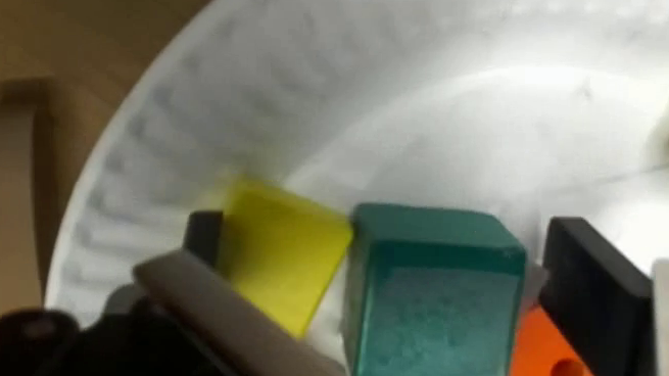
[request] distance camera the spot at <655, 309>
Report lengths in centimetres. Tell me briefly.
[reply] From the lens, the spot at <655, 309> is about 12.6 cm away.
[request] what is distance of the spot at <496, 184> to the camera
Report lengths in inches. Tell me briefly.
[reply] The distance from the camera to the spot at <496, 184> is 7.0 in.
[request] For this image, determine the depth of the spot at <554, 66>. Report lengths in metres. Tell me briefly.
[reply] Looking through the camera, the spot at <554, 66> is about 0.171 m away.
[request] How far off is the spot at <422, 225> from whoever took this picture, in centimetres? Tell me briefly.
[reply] Seen from the camera, the spot at <422, 225> lies at a depth of 16.3 cm.
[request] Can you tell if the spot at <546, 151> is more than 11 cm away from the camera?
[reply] yes
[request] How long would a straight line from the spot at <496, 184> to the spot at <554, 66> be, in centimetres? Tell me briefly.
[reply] The spot at <496, 184> and the spot at <554, 66> sit about 2.9 cm from each other.
